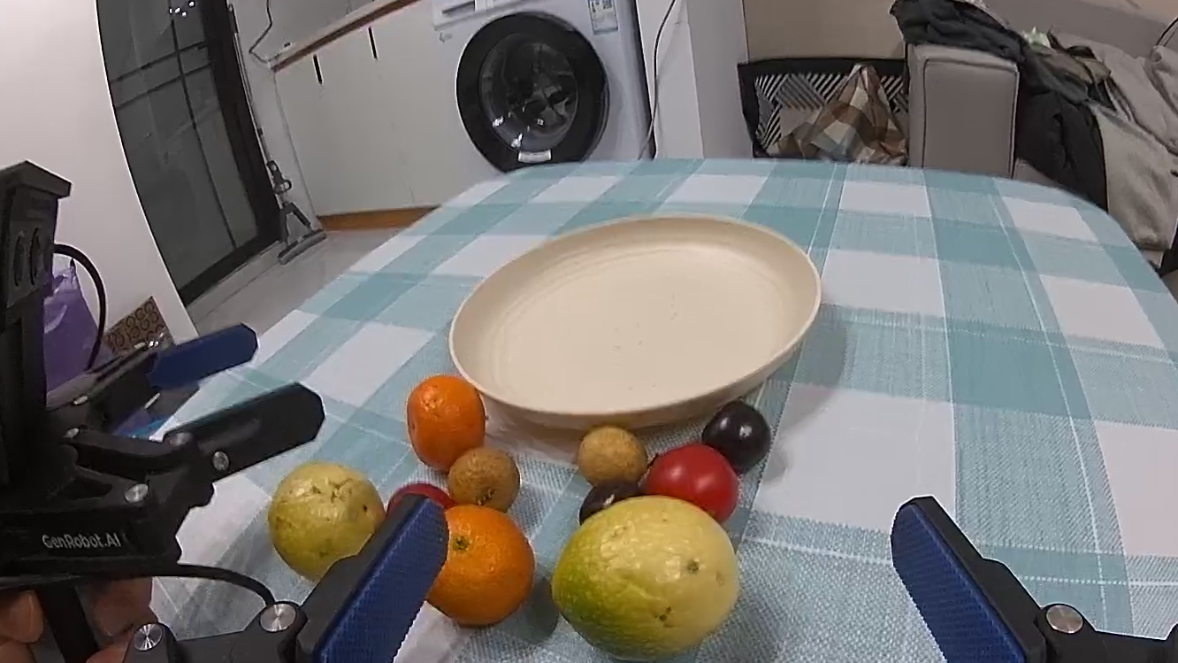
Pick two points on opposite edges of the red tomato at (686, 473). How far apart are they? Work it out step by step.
Actual size ≈ 3.1 cm
Edge pixels: (653, 461), (737, 493)
Apparent size = √((737 - 653)² + (493 - 461)²) = 90 px
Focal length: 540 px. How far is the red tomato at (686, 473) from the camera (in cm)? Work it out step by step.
Depth = focal length · actual size / apparent size = 540 · 3.1 / 90 = 18.6 cm
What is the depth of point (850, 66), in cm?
141.8
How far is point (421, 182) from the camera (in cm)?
171.9
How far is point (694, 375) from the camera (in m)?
0.255
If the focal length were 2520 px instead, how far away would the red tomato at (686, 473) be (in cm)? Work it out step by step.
Depth = focal length · actual size / apparent size = 2520 · 3.1 / 90 = 86.8 cm
